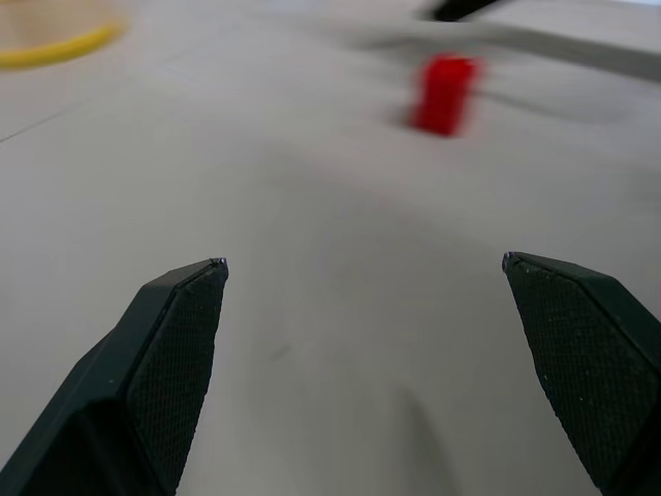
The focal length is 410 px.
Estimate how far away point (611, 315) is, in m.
0.066
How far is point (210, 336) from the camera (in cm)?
8.9
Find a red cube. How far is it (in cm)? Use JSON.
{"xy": [446, 93], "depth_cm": 23.9}
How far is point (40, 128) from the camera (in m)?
0.292
